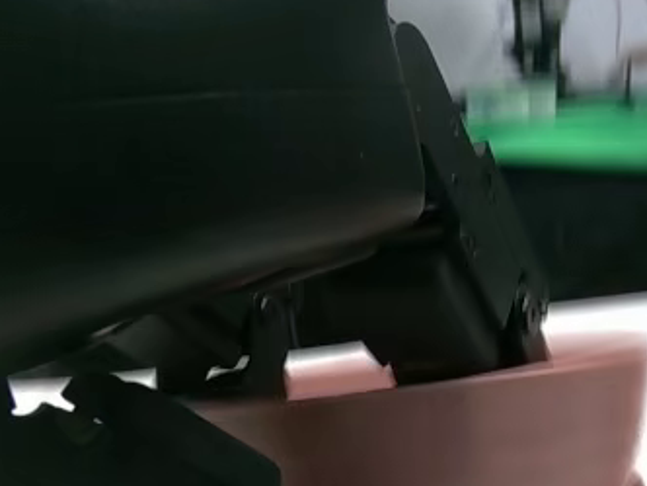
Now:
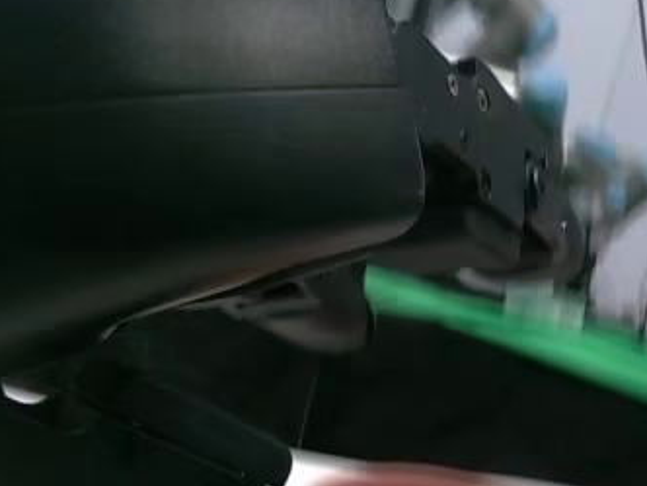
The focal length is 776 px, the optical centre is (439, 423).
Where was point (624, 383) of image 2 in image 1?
[616, 160]
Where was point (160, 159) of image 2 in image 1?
on the gripper
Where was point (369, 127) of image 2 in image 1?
on the gripper
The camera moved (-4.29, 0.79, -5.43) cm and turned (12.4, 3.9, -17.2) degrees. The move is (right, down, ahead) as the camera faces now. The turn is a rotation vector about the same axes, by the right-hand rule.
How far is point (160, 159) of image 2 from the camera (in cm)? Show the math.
Same point in image 1: it moves with the camera, so can't triangulate
Depth ≈ 6.0 cm
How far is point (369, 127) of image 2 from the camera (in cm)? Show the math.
Same point in image 1: it moves with the camera, so can't triangulate
Depth ≈ 7.6 cm
